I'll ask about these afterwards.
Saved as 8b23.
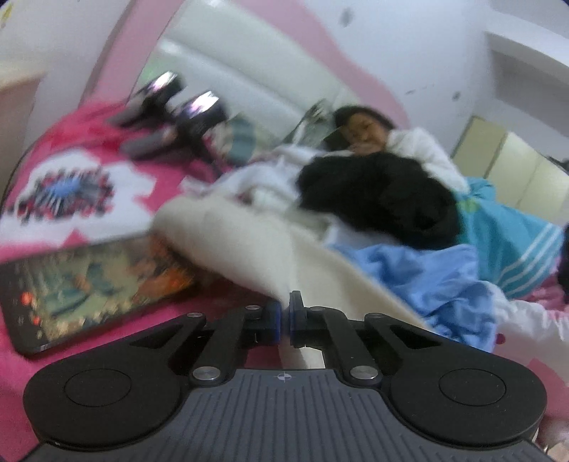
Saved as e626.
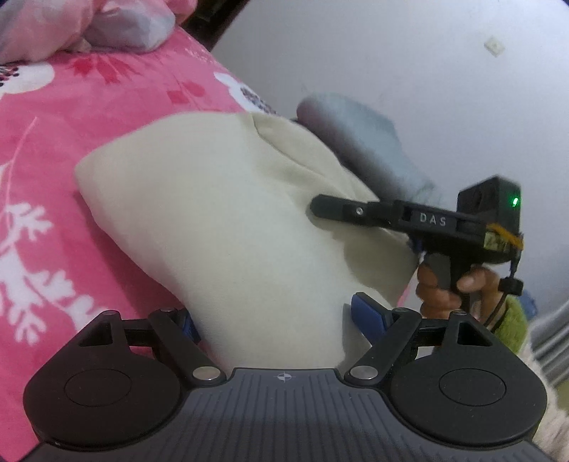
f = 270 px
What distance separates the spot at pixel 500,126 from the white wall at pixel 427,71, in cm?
41.7
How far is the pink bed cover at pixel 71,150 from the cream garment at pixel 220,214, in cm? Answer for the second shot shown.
16.9
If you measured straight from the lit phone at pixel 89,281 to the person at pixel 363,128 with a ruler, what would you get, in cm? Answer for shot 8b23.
82.1
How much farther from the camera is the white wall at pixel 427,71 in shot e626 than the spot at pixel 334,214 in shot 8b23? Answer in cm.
62.2
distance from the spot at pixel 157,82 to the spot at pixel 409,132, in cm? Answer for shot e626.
107.4
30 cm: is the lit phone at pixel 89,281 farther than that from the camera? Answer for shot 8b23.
No
